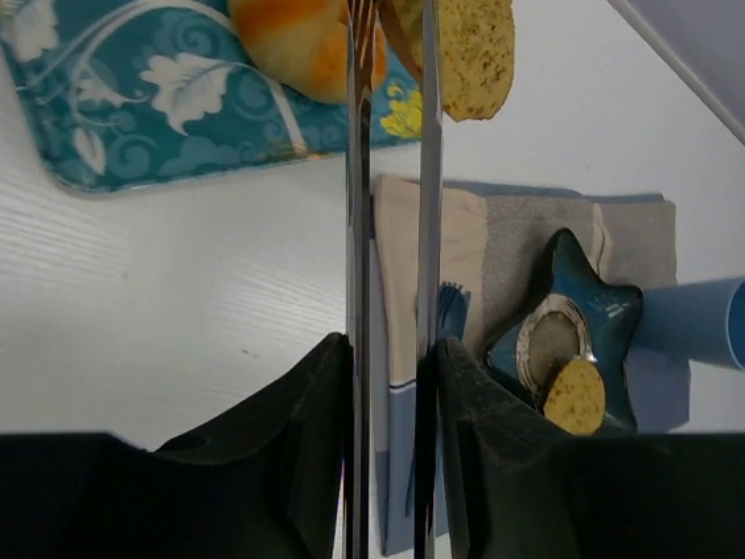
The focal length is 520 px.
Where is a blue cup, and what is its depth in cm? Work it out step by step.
Pixel: (720, 323)
Opposite edges: (700, 361), (718, 280)
Size in pixels = √((718 − 700)² + (361 − 280)²) = 83 px
Real size ≈ 7.5 cm
Distance from the camera = focal length × real size / size in pixels = 520 × 7.5 / 83 = 47.0 cm
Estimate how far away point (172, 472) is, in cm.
4.3
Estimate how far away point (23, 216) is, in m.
0.259
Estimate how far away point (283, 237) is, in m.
0.338
